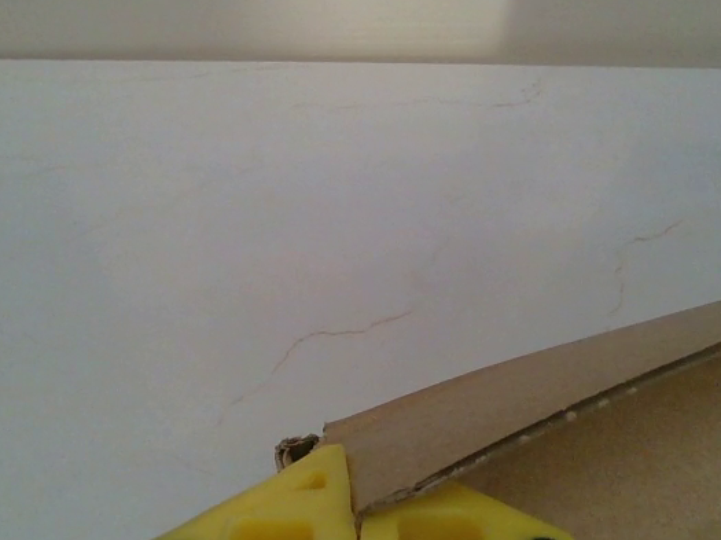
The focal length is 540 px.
how much deeper in the frame is the spot at (294, 334) than the spot at (418, 476)
Give it in mm.

231

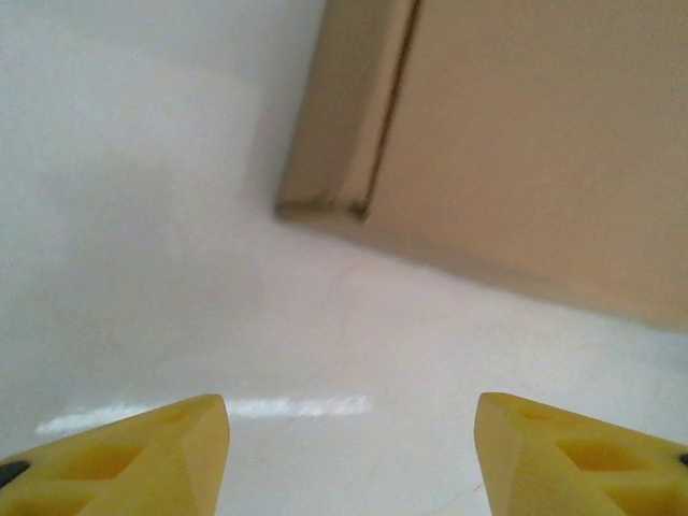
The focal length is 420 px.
how much deeper in the frame is the spot at (99, 161) than the spot at (176, 471)
Give it in mm.

55

